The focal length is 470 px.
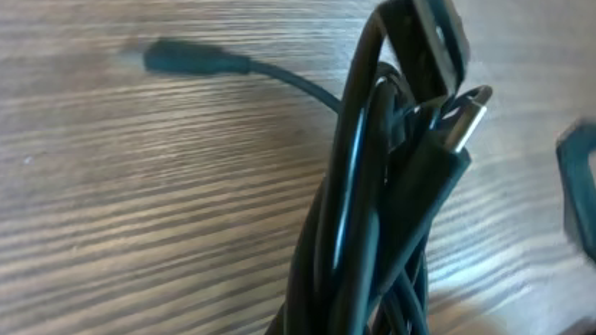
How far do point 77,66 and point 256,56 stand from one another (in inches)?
2.96

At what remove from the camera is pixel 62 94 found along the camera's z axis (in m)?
0.180

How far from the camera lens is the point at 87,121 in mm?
185

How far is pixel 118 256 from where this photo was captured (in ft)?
0.655

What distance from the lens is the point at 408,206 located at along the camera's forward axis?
0.085 metres

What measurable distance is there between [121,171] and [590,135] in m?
0.184

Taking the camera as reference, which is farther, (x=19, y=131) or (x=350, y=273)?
(x=19, y=131)

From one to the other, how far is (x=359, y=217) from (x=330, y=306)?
0.016 metres

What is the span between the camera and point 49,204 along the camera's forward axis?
0.184m

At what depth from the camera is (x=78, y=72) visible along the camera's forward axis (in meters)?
0.181

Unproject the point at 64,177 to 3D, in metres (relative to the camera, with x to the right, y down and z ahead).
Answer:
(-0.090, 0.004, 0.185)

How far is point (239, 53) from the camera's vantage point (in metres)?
0.211

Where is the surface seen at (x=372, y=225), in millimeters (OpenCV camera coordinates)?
(13, 10, 82)

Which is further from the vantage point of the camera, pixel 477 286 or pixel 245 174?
pixel 477 286

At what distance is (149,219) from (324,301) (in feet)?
0.468

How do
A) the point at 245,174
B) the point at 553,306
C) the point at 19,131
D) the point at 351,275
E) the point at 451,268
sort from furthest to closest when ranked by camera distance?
the point at 553,306, the point at 451,268, the point at 245,174, the point at 19,131, the point at 351,275

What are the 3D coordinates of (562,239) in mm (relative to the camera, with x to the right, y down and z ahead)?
(219, 60, 374)

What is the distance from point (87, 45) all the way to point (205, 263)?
10.6 cm

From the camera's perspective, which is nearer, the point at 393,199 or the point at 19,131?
the point at 393,199

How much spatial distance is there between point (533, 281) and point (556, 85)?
0.507 feet

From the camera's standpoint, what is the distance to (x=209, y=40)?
20.4 centimetres

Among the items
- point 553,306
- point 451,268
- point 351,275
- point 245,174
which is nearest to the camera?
point 351,275

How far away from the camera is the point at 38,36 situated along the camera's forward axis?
0.173m
